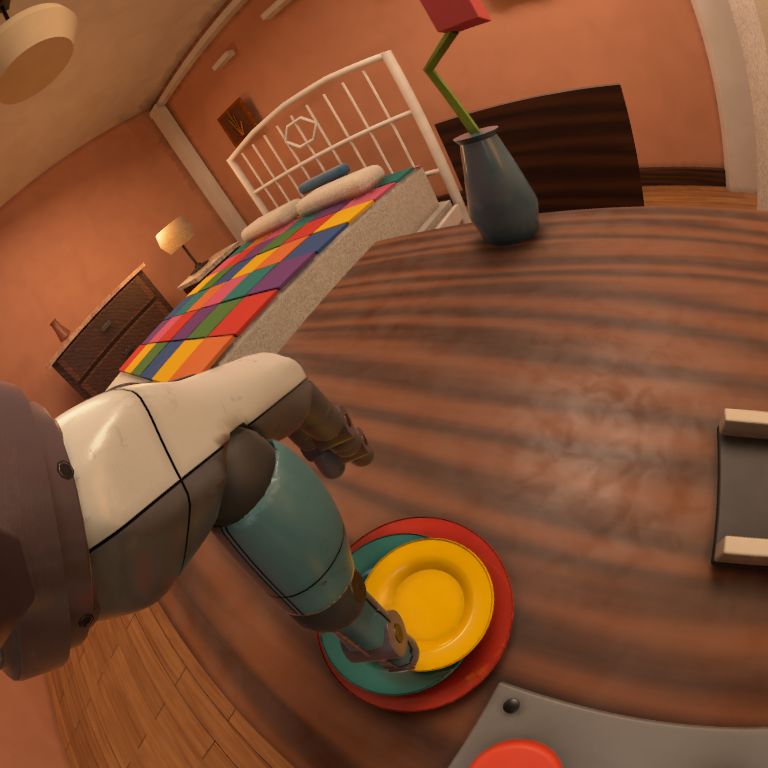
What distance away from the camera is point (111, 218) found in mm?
3153

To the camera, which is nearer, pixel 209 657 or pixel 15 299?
pixel 209 657

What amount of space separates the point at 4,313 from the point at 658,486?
16.109 ft

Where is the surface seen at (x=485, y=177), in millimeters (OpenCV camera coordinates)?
(148, -301, 448)

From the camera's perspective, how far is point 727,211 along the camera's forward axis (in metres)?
0.326

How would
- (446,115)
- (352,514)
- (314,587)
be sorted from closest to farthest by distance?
(314,587) → (352,514) → (446,115)

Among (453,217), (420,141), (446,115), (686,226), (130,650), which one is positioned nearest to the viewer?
(686,226)

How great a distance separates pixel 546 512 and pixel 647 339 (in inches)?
7.93

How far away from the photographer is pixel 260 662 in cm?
23.4

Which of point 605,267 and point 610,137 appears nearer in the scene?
point 605,267

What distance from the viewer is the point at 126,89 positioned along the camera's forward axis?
221.0cm

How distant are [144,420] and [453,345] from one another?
371 millimetres

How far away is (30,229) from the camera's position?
7.702 ft

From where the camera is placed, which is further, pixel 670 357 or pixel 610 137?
pixel 610 137

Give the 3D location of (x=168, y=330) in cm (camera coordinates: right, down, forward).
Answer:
(-132.1, -32.8, 190.1)

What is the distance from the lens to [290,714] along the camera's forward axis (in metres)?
0.190

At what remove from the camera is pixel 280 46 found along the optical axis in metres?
2.108

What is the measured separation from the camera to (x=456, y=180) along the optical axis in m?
2.677

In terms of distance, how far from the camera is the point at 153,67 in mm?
2173

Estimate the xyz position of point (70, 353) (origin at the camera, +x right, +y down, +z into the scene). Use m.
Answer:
(-2.855, -0.278, 2.365)

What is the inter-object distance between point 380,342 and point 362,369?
0.050 meters

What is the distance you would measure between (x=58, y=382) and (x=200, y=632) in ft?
14.475

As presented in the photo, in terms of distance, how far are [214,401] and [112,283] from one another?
4.730 metres
